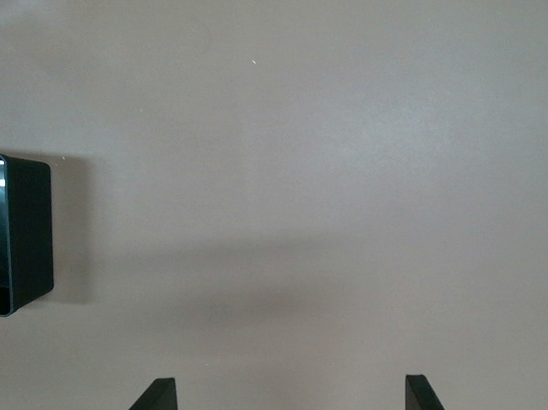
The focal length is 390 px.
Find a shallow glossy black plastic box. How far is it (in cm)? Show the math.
Position in the image: (24, 266)
Opposite edges: (23, 159), (23, 305)
Size in pixels = 305 − 159 = 146 px
Actual size ≈ 22.0 cm
Distance = focal length × actual size / size in pixels = 390 × 22.0 / 146 = 58.8 cm
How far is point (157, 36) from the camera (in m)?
0.601
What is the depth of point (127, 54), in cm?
60.7
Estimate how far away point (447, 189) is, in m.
0.620
